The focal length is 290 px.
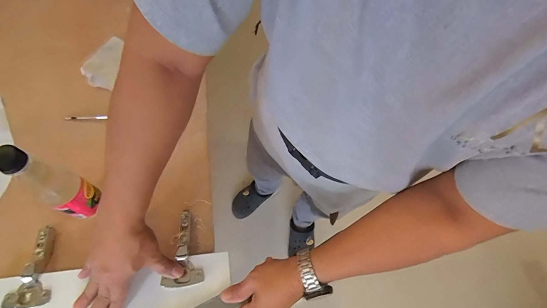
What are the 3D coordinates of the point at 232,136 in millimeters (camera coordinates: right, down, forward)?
(-170, -72, 1187)

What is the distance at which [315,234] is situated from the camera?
1185 mm

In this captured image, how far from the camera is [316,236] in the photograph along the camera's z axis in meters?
1.183

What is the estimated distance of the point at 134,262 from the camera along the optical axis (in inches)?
14.85

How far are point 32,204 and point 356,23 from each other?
0.590 meters

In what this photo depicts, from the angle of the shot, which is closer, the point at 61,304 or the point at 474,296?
the point at 61,304

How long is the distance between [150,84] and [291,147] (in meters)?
0.195

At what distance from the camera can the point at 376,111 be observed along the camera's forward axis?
0.257m

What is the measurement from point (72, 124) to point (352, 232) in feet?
1.836

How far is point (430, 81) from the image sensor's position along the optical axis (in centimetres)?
20.5

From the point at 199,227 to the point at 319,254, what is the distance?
0.223m

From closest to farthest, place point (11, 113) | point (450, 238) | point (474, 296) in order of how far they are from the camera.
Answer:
point (450, 238) < point (11, 113) < point (474, 296)

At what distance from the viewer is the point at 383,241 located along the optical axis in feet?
1.134

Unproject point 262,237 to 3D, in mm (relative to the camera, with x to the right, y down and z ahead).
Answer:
(-47, 360, 1227)

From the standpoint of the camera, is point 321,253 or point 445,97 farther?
point 321,253

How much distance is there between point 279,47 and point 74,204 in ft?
1.247

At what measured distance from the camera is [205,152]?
21.70 inches

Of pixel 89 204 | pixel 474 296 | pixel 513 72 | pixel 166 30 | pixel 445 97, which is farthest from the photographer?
pixel 474 296

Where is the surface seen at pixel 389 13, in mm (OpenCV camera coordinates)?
(80, -97, 197)

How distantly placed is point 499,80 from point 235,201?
46.19 inches

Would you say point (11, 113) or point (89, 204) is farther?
point (11, 113)

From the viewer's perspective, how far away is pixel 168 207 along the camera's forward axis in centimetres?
51.1

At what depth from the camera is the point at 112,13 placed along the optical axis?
788 mm
